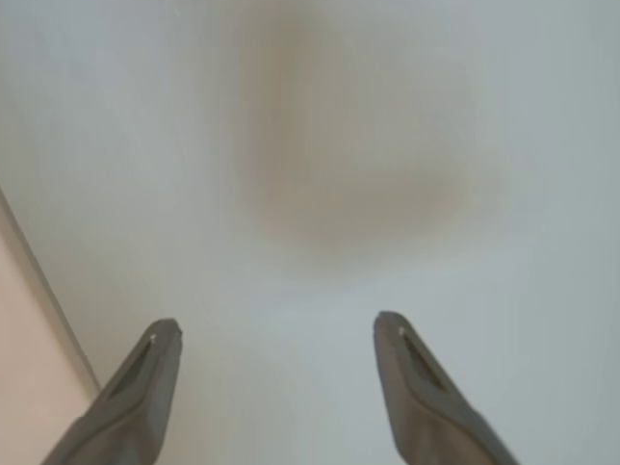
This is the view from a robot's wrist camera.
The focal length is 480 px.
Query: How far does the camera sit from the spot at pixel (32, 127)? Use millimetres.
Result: 211
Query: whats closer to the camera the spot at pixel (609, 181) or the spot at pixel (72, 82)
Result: spot at pixel (72, 82)
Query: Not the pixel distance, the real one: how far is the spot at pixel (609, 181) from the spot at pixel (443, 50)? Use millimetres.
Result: 114
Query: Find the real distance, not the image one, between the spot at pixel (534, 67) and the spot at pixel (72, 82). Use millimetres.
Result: 205
